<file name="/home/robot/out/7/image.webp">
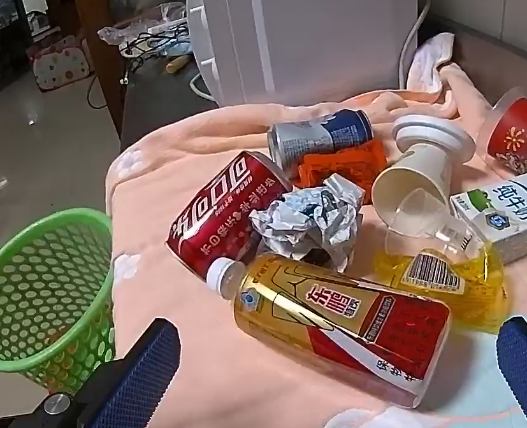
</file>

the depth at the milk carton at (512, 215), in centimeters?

~28.3 cm

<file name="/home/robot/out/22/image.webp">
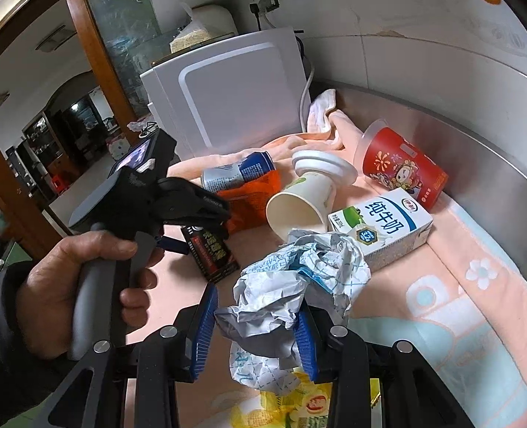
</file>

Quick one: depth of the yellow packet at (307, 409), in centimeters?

~13.1 cm

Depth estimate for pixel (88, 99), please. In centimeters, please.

~367.5 cm

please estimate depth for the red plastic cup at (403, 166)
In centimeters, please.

~22.6 cm

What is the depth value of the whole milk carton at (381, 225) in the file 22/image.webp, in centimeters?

~20.8 cm

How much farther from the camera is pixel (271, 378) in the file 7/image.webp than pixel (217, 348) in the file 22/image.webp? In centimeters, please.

7.7 cm

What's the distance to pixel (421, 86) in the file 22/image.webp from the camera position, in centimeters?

~23.0 cm

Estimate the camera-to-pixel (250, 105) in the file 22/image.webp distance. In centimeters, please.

~39.3 cm

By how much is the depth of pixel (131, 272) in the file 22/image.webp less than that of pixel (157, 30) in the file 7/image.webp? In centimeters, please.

82.7 cm

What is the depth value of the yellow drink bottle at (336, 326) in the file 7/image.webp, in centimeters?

~22.3 cm

